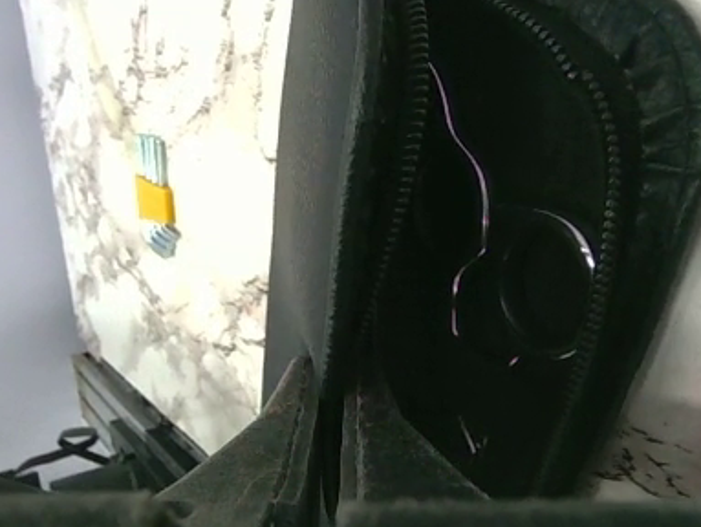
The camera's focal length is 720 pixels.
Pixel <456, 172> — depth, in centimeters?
14.5 centimeters.
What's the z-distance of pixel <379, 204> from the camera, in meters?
0.117 meters.
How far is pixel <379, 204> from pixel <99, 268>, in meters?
0.475 meters.
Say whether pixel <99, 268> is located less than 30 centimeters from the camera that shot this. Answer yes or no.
No.
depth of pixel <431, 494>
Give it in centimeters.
7.7 centimeters.
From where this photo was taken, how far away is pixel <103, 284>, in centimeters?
54.6 centimeters.
